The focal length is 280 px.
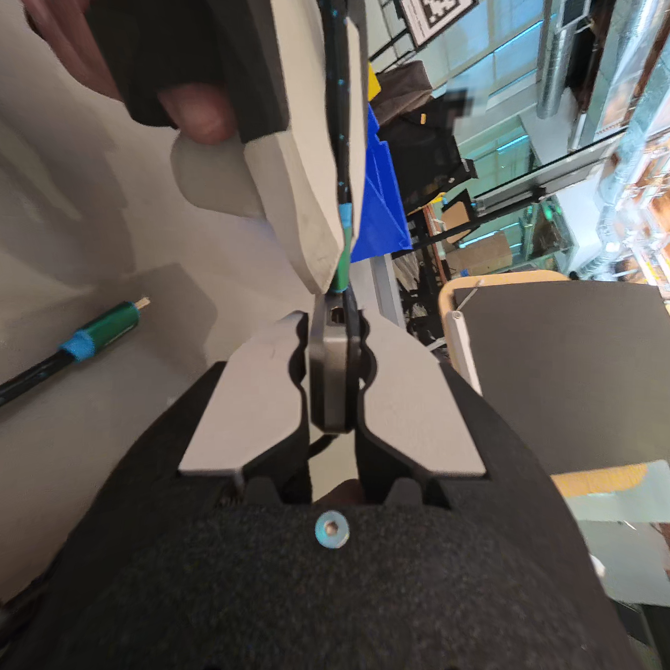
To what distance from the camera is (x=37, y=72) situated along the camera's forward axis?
14.6 cm

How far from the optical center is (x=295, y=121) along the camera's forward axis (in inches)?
2.90

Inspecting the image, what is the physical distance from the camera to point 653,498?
15.283ft

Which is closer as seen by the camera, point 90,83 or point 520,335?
point 90,83

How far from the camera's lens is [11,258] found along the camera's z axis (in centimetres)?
11.9

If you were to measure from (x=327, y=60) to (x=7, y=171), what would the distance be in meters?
0.149

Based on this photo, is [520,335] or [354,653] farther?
[520,335]

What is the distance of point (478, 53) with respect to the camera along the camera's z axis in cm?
461.7

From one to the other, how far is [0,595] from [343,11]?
0.717 feet

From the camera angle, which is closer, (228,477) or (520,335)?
(228,477)

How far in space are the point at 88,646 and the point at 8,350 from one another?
0.416 feet

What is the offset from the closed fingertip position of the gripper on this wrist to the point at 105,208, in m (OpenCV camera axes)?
(-0.128, -0.061, 0.014)

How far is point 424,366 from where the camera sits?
0.092 metres

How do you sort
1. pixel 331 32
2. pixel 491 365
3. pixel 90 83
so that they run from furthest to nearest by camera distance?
pixel 491 365 > pixel 90 83 > pixel 331 32

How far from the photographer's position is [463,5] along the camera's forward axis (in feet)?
4.344

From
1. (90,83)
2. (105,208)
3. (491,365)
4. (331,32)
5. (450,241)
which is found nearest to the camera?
(331,32)

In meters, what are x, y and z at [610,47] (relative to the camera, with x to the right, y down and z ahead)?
(2.938, -3.068, 3.001)

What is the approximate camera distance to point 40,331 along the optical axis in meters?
0.121

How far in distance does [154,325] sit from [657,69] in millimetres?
4696

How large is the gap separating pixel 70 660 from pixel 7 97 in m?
0.217

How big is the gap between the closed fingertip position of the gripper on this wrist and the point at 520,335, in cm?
41.7

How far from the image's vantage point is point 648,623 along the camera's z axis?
442.8 centimetres

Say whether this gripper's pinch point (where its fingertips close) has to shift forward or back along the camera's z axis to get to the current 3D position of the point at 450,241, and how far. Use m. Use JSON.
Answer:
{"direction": "forward", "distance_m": 2.571}

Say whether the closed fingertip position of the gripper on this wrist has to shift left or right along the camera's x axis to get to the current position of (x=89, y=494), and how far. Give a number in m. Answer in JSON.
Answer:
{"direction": "left", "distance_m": 0.105}

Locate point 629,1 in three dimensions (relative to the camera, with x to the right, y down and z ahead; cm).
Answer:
(271.3, -307.0, 258.8)

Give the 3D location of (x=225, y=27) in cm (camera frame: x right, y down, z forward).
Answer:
(-2.4, -6.6, 6.0)

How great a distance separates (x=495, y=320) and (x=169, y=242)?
450 mm
